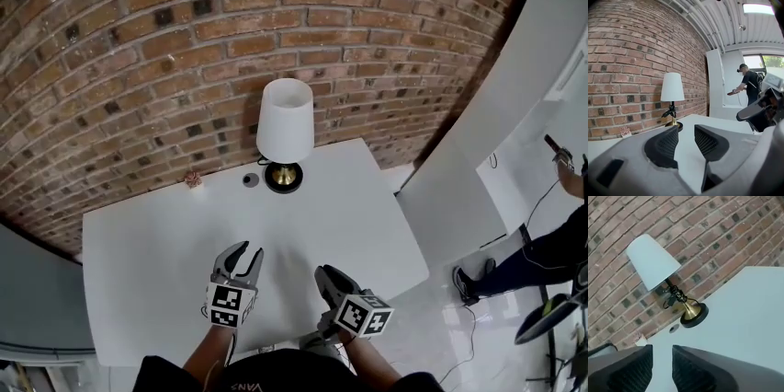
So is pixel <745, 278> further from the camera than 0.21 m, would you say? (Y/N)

Y

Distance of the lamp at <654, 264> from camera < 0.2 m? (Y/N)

N

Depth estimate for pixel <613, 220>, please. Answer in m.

0.417

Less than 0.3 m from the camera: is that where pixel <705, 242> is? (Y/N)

N

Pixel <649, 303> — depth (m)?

0.546

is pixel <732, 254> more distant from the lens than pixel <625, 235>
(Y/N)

Y

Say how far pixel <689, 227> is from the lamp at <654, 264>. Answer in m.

0.290

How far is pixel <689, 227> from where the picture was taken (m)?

0.496

